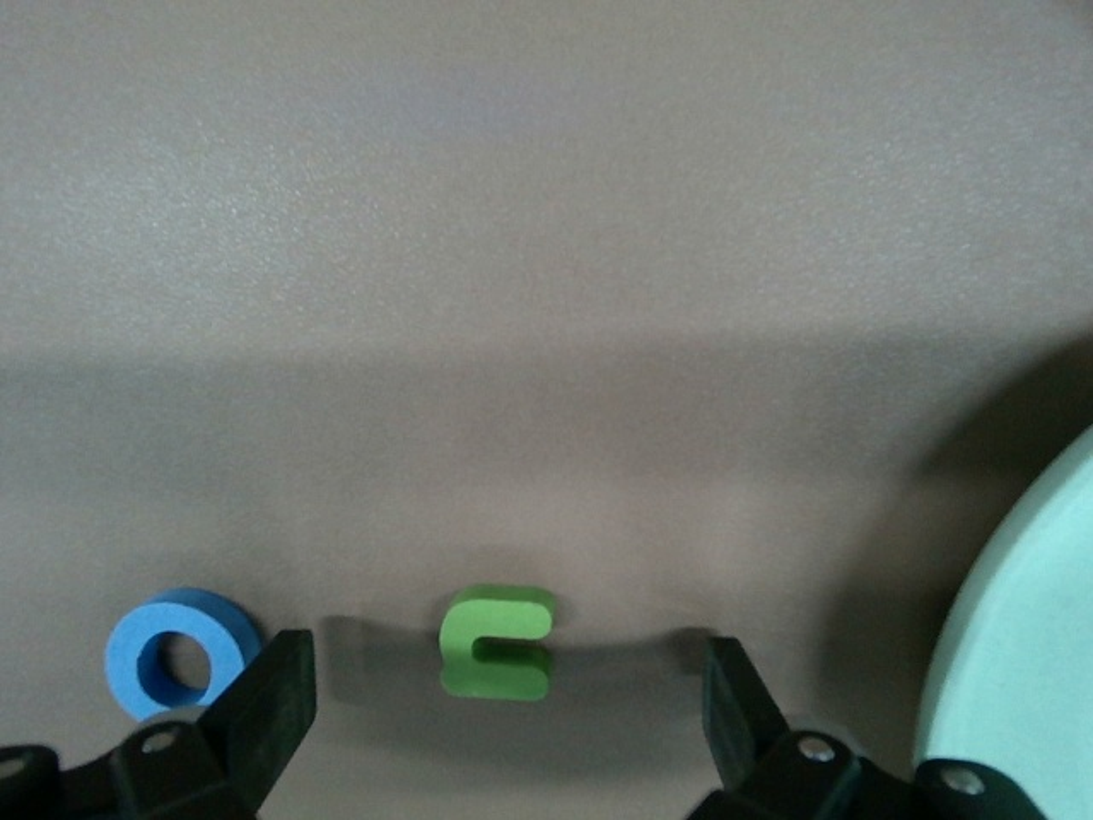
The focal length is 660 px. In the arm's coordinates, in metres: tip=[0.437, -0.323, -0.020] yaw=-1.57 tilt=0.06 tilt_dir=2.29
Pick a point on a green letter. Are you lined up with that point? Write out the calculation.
Green letter: at (497, 644)
Spot straight below the gripper: (510, 667)
Gap right in the picture ~ -0.001 m
Gap up in the picture ~ 0.013 m
Picture right, in the arm's axes = (cos(yaw), sin(yaw)) = (cos(-1.57), sin(-1.57)) = (0.001, -1.000)
Picture up, in the arm's axes = (-sin(yaw), cos(yaw)) = (1.000, 0.001)
Move = gap right * picture right + gap up * picture up = -0.001 * (0.001, -1.000) + 0.013 * (1.000, 0.001) = (0.013, 0.001) m
New position = tip + move = (0.437, -0.323) + (0.013, 0.001) = (0.450, -0.322) m
Distance to move = sqrt(0.013**2 + 0.001**2) = 0.013 m
Lined up (within 0.02 m)? 0.013 < 0.02, so yes
